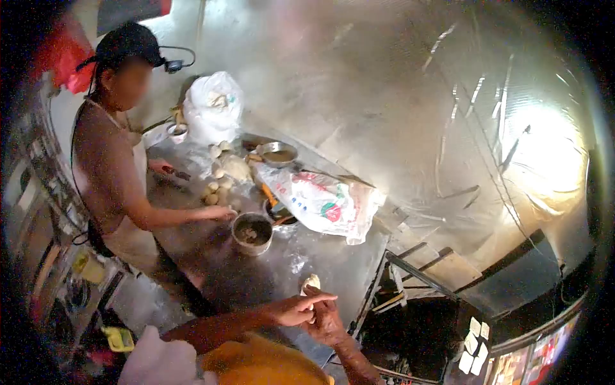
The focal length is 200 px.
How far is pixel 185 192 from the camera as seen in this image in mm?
736

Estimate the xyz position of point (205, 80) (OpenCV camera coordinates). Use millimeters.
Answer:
(-513, -610, 819)

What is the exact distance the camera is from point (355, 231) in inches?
31.07

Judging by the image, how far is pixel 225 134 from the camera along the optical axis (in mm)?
1022

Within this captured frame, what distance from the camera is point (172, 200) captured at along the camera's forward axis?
0.675 metres

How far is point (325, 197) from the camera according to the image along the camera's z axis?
2.802 ft

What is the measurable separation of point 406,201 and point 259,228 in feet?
2.172

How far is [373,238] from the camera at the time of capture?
3.032ft

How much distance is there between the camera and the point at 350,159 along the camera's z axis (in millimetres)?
883

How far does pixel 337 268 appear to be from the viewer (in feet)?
2.554

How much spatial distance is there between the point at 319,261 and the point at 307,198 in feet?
0.901

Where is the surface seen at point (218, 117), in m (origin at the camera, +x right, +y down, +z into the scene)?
(-0.434, -0.400, 0.891)

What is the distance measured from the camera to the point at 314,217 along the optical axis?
812 mm

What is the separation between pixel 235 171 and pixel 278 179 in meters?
0.243

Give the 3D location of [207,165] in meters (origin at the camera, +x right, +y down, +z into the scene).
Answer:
(-0.496, -0.158, 0.935)
